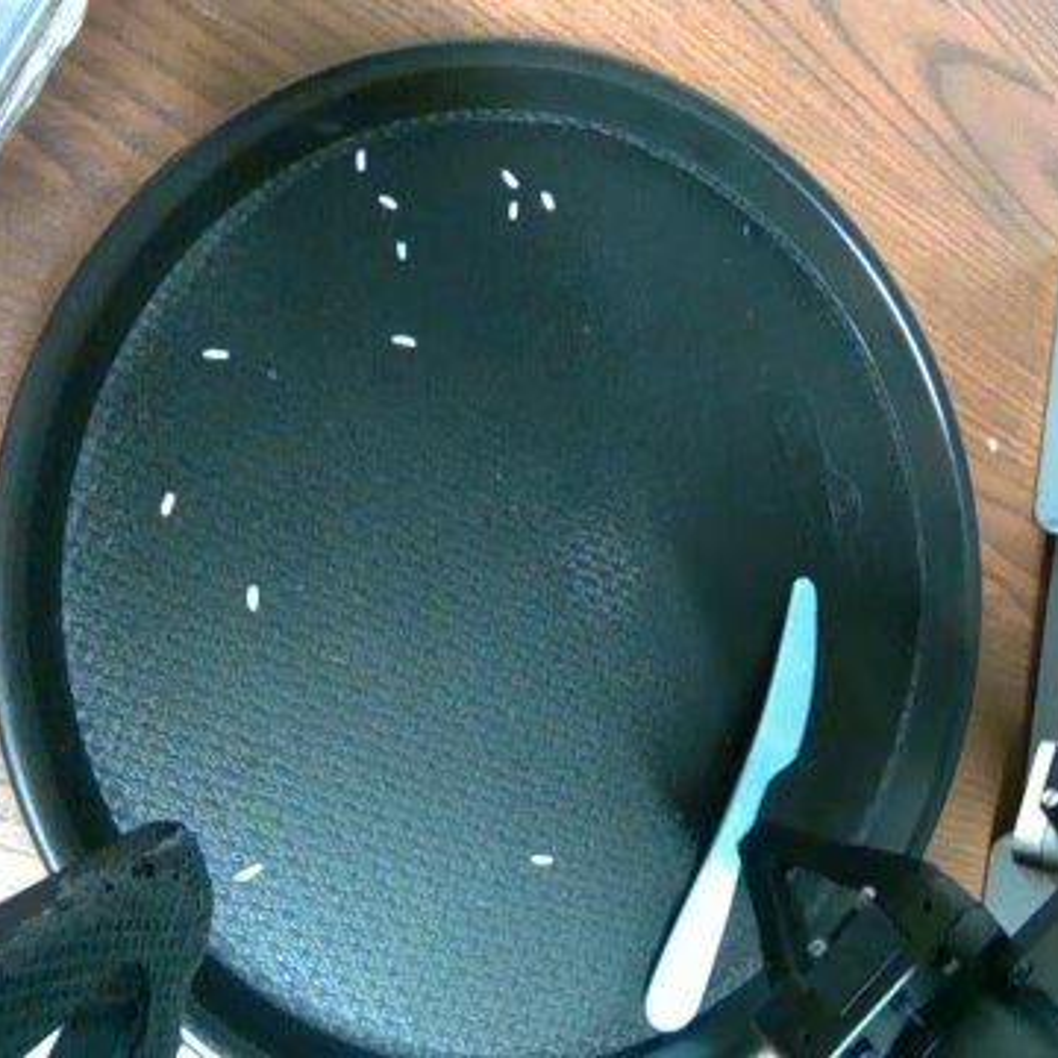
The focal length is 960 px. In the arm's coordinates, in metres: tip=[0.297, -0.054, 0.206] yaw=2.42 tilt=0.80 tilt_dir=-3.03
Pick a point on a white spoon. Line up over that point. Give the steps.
White spoon: pixel (759, 747)
Where the gripper would land: (229, 711)
Error right in the image ≈ 0.191 m
Error up in the image ≈ -0.021 m
Image right, in the arm's axes = (cos(yaw), sin(yaw)) = (cos(2.42), sin(2.42)) = (-0.751, 0.661)
Image up, in the arm's axes = (-sin(yaw), cos(yaw)) = (-0.661, -0.751)
Move = error right × image right + error up × image up = 0.191 × (-0.751, 0.661) + (-0.021) × (-0.661, -0.751) = (-0.130, 0.142) m
New position = tip + move = (0.297, -0.054) + (-0.130, 0.142) = (0.167, 0.088) m
Distance to move = √((-0.130)² + 0.142²) = 0.193 m
Lined up before the move (within 0.02 m)? 0.193 ≥ 0.02, so no
